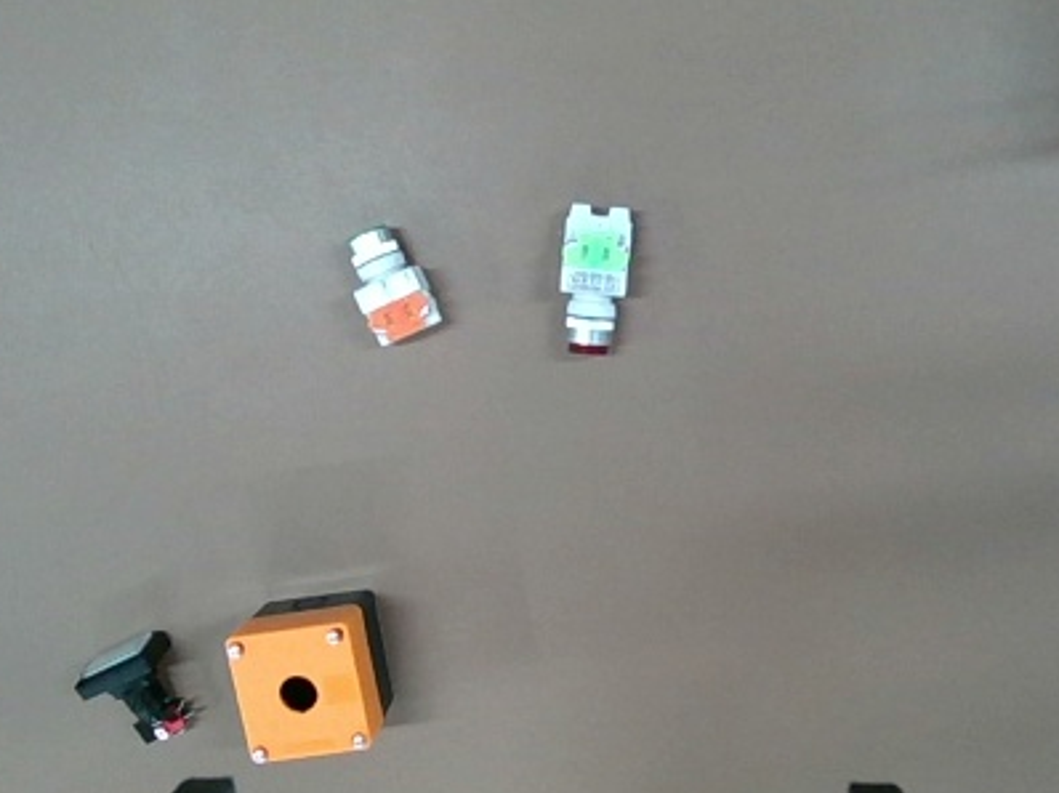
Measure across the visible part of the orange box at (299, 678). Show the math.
Physical size ≈ 8.5 cm
Opposite edges: (234, 688), (384, 666)
Apparent size = √((384 - 234)² + (688 - 666)²) = 152 px
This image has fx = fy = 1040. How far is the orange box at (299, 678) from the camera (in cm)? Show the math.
Distance = focal length × physical size / apparent size = 1040 × 8.5 / 152 = 58.2 cm
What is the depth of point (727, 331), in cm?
61.2
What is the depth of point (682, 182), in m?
0.60
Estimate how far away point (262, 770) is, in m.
0.66
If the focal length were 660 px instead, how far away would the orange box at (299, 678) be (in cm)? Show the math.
Distance = focal length × physical size / apparent size = 660 × 8.5 / 152 = 36.9 cm
